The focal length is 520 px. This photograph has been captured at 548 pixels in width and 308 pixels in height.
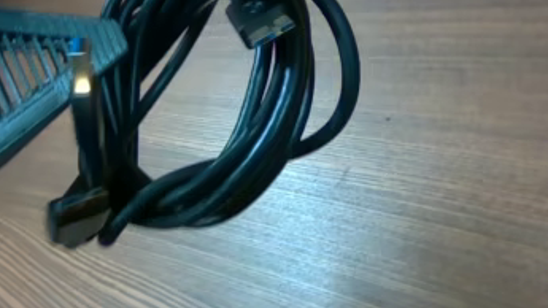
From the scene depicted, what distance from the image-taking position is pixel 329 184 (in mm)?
397

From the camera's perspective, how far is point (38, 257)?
543mm

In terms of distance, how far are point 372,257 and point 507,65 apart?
0.538 ft

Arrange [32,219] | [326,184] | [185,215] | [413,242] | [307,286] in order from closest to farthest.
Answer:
[185,215], [413,242], [307,286], [326,184], [32,219]

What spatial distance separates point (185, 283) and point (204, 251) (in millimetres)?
31

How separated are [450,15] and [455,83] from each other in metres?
0.061

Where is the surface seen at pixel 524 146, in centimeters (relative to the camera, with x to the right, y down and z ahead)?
(16.3, -0.5, 33.3)

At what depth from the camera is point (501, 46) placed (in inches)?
14.51

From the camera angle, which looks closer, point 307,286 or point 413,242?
point 413,242

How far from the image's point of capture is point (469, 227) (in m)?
0.331

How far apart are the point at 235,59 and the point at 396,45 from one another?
161mm

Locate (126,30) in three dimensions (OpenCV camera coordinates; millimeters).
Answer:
(-59, -49, 207)

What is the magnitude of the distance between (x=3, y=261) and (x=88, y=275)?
0.478 feet

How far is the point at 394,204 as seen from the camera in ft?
1.192

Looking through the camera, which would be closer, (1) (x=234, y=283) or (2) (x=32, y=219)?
(1) (x=234, y=283)

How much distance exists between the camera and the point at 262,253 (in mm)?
404

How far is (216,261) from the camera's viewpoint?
42.3 centimetres

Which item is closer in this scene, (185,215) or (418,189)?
(185,215)

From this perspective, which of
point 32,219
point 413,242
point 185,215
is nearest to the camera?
point 185,215

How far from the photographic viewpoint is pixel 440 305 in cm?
32.2

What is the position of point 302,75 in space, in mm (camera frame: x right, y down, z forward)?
(9, -24, 157)

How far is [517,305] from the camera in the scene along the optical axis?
30.0cm

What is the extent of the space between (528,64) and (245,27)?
10.68 inches
